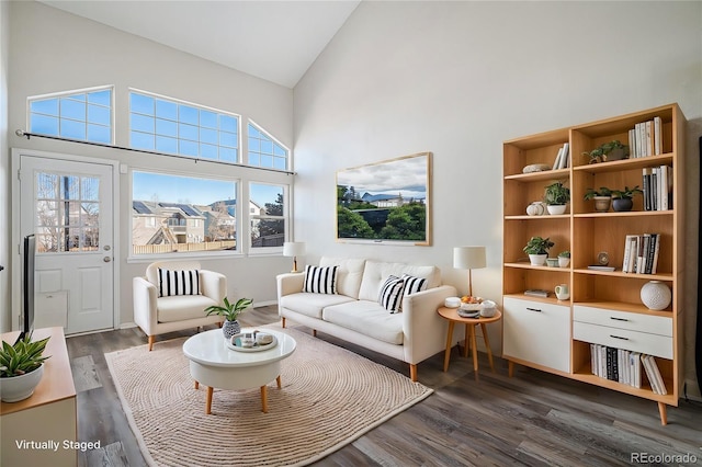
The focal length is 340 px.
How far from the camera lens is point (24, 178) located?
144 inches

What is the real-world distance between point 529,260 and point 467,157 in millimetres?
1169

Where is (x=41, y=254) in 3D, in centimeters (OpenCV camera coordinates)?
(-340, 23, 378)

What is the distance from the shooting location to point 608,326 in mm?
2373

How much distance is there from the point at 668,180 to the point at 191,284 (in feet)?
14.8

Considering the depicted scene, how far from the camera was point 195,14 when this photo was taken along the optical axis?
427 cm

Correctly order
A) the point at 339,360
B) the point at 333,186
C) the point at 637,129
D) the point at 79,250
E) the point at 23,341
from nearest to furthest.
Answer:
the point at 23,341 < the point at 637,129 < the point at 339,360 < the point at 79,250 < the point at 333,186

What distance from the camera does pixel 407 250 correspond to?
4.10m

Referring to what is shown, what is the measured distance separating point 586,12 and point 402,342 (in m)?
3.05

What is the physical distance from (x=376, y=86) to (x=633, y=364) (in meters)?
3.80

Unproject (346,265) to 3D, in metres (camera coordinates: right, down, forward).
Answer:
(-0.06, 0.41, 4.32)

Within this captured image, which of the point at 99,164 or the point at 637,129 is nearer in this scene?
the point at 637,129

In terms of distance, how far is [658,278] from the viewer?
7.19 ft

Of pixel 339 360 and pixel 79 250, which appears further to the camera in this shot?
pixel 79 250

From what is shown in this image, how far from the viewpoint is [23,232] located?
3.66 metres

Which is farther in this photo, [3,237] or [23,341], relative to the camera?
[3,237]

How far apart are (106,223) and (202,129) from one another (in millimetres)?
1804

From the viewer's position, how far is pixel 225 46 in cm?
480

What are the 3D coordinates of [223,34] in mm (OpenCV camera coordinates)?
(-1715, -2671, 4625)

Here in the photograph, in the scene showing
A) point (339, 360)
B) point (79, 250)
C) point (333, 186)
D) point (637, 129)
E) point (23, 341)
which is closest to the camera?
point (23, 341)

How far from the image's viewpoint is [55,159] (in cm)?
383

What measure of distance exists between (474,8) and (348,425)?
386 centimetres

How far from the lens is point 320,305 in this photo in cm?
366
